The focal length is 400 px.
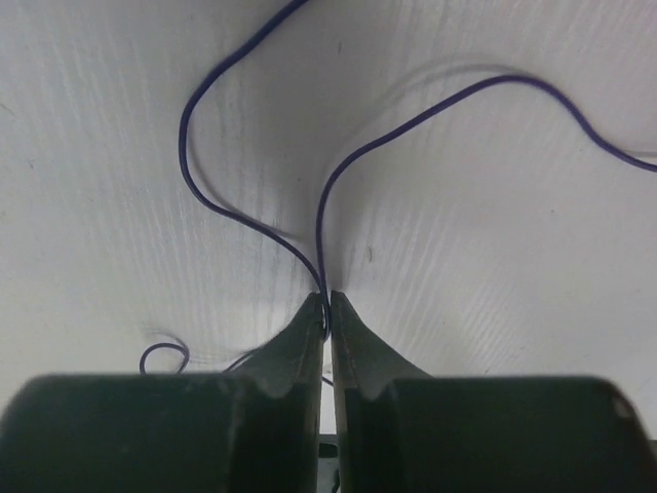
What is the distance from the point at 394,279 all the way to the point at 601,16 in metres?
0.094

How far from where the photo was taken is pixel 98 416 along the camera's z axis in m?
0.031

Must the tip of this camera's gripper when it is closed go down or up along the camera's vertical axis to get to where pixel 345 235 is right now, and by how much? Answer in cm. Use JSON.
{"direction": "up", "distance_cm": 2.3}

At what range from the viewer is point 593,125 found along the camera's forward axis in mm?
106

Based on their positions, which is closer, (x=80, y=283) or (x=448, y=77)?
(x=448, y=77)

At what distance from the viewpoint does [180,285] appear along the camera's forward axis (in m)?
0.148

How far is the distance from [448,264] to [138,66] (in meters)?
0.112

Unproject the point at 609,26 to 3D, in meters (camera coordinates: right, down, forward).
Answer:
(0.062, -0.051, 0.089)

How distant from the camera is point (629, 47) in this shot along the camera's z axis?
0.302ft

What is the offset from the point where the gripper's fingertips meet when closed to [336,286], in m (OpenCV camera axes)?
(0.004, -0.005, 0.001)

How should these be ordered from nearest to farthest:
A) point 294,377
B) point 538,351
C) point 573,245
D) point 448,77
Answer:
point 294,377, point 448,77, point 573,245, point 538,351

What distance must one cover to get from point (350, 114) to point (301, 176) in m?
0.023

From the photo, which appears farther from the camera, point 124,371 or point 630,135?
point 124,371

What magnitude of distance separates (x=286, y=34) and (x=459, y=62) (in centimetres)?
4.1

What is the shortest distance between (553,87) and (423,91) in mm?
32

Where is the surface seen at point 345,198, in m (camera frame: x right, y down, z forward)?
(0.005, -0.016, 0.122)

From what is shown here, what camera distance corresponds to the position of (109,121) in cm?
10.2

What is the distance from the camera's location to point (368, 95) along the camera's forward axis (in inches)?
3.89

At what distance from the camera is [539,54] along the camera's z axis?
0.093 meters

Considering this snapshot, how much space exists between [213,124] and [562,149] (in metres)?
0.095

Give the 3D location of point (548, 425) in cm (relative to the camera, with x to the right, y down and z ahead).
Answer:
(1.7, 1.4, 3.1)

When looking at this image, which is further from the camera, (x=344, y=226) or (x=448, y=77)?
(x=344, y=226)

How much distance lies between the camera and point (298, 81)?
9.6 cm

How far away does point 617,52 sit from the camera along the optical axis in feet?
0.304

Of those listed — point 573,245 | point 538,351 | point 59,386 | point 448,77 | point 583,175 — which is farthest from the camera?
point 538,351

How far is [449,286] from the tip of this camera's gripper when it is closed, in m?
0.047

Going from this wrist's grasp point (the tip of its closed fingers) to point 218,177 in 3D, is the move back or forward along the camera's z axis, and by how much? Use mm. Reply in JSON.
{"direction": "back", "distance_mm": 34}
